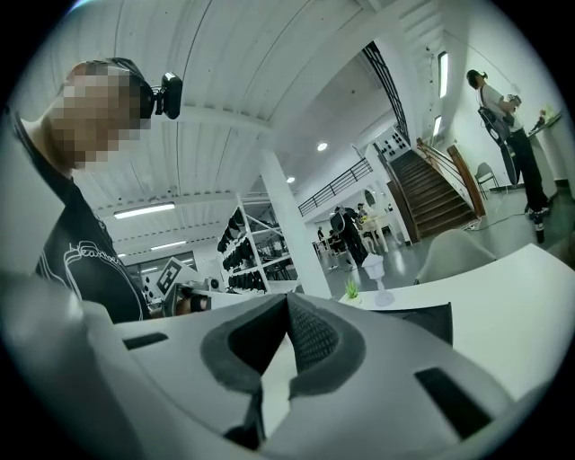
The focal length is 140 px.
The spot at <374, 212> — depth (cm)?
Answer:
The range from the camera to the spot at <374, 212> is 285.9 cm.
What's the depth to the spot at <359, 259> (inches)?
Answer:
From where the picture was taken, the spot at <359, 259> is about 100.2 in away.
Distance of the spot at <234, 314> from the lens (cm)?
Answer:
The spot at <234, 314> lies at roughly 6.6 cm from the camera.
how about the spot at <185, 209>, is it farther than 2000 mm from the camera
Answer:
Yes.
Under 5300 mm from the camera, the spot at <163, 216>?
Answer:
Yes.
